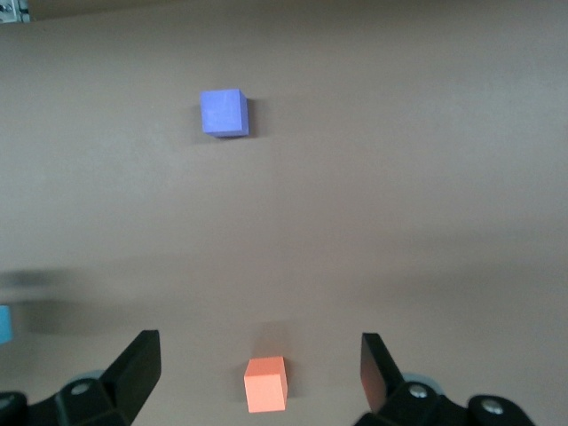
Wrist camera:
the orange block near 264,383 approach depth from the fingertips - 36 centimetres
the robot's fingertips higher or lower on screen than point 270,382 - higher
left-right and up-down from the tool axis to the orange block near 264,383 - left by 2 centimetres; down by 26 centimetres
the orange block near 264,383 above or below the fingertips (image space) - below
